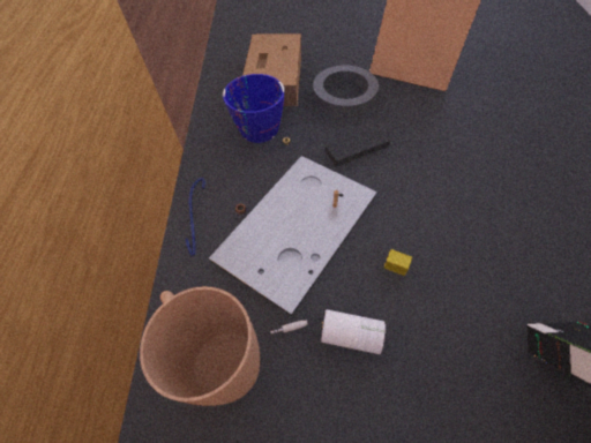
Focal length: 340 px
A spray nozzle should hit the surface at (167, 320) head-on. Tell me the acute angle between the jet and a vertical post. about 89°
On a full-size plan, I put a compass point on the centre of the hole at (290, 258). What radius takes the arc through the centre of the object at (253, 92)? about 244 mm
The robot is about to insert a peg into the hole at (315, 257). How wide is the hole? about 12 mm
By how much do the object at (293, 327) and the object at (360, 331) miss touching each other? about 17 mm
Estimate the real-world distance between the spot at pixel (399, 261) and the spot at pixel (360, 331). about 100 mm
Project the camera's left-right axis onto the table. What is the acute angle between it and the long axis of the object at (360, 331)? about 12°
